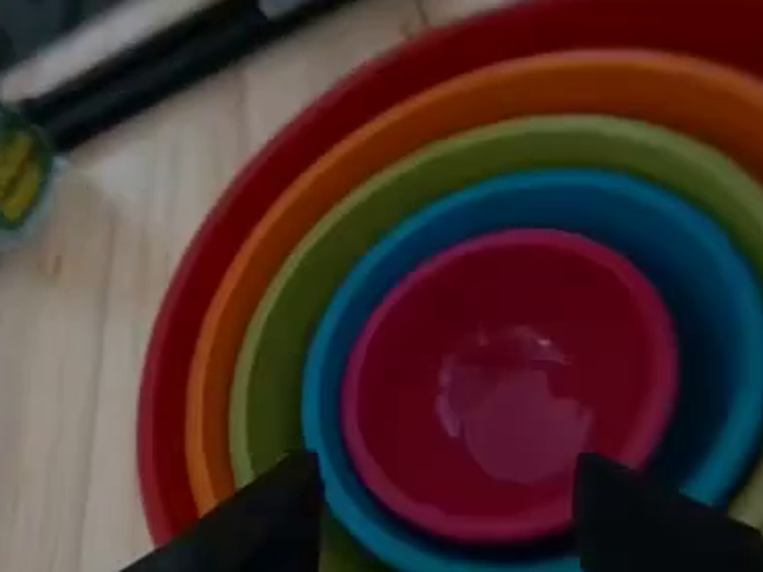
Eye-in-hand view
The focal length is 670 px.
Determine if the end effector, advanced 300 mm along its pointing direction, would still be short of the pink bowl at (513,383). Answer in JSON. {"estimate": false}
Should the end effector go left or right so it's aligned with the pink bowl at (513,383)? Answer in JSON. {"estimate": "right"}
